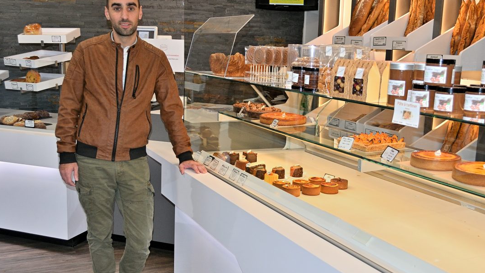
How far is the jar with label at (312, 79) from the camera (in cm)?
201.0
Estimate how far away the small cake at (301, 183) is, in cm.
211.1
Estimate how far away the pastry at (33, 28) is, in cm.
402.0
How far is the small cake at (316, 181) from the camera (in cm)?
209.8
